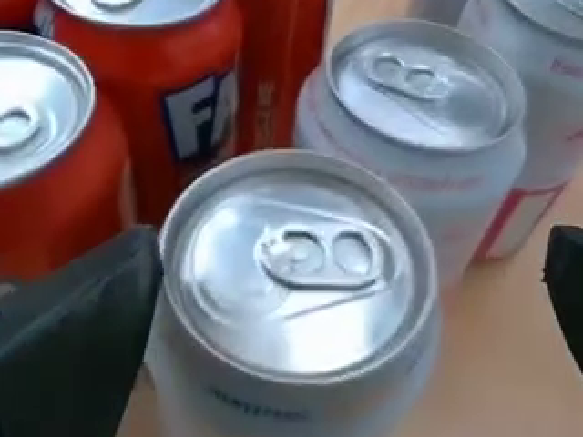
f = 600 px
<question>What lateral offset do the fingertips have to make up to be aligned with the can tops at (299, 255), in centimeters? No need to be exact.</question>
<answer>1 centimeter left</answer>
